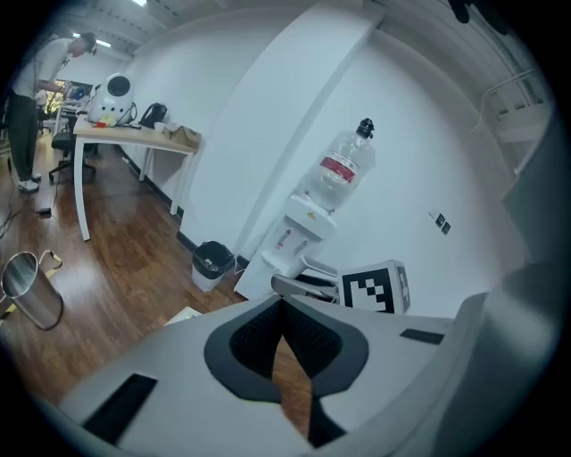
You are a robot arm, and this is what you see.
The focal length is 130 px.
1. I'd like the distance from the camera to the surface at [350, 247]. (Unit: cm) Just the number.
97.3
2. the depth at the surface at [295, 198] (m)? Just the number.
0.698
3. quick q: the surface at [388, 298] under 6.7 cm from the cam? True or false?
false
